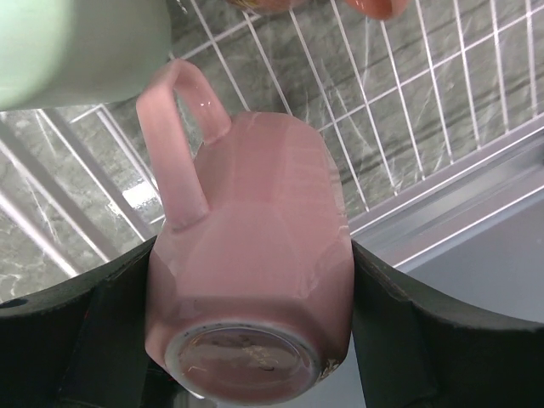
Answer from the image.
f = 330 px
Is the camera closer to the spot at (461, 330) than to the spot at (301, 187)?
yes
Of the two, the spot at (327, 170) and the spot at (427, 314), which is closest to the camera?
the spot at (427, 314)
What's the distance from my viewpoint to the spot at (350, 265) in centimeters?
11.1 cm
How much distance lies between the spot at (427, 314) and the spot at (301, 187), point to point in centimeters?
6.0 cm
